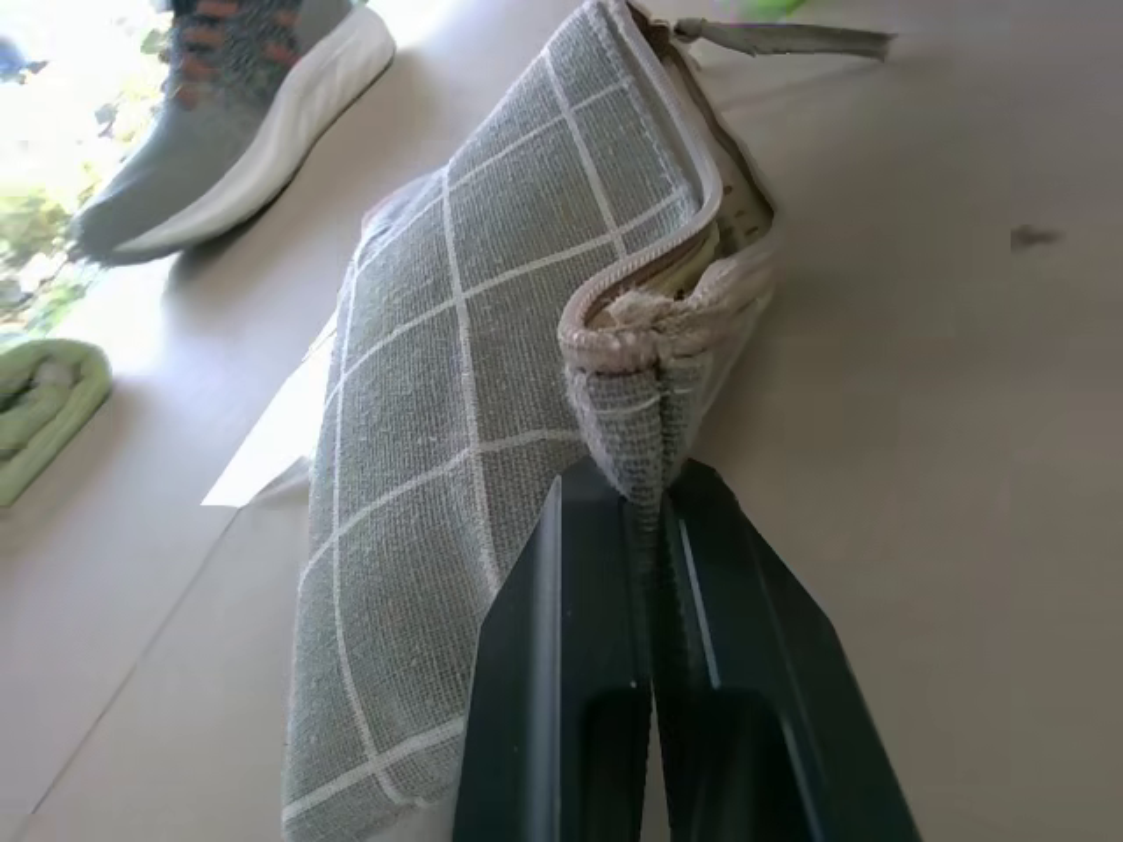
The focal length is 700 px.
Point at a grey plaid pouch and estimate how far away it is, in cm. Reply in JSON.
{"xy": [634, 223], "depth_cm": 12.6}
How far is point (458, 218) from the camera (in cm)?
15.2
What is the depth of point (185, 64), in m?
0.40
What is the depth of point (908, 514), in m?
0.11
